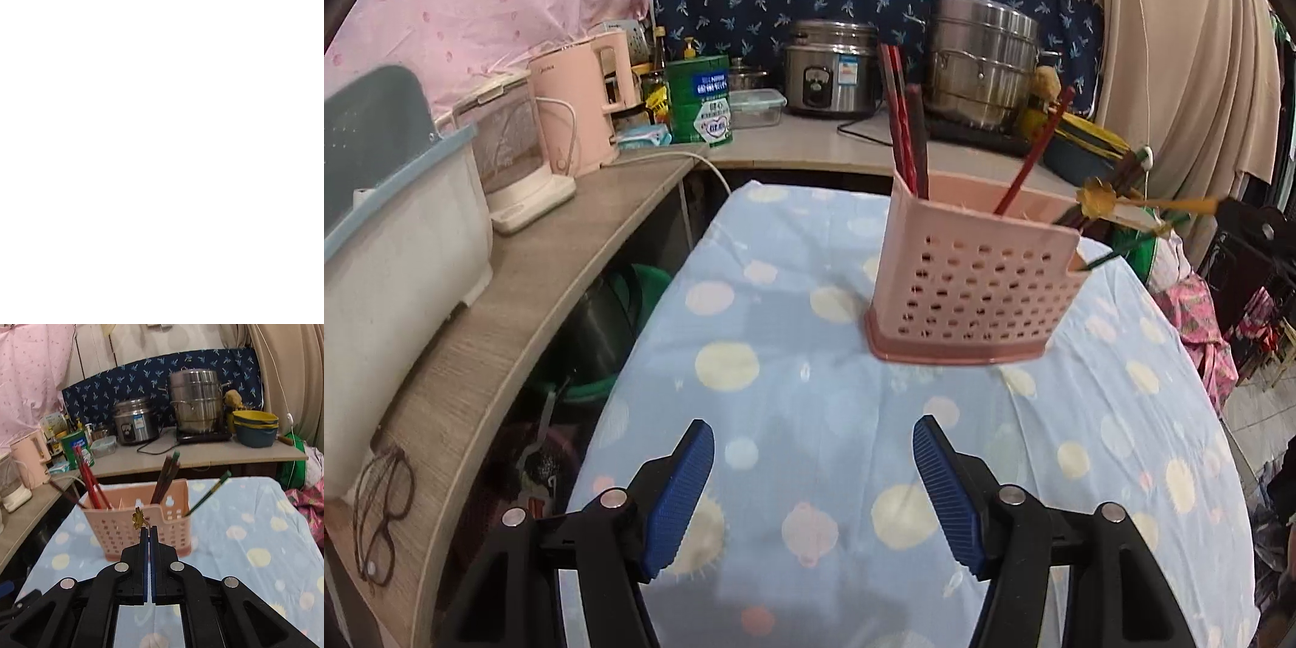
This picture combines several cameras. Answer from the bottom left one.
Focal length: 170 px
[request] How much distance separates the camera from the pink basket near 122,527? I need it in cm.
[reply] Close to 28.4 centimeters.
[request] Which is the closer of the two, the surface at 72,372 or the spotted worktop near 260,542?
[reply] The spotted worktop near 260,542, it seems.
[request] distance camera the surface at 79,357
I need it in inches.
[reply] Somewhere near 38.7 inches.
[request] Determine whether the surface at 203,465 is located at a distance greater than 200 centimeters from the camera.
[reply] no
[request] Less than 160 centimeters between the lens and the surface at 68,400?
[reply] yes
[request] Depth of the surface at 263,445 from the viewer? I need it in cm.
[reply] The camera is 69.2 centimeters from the surface at 263,445.
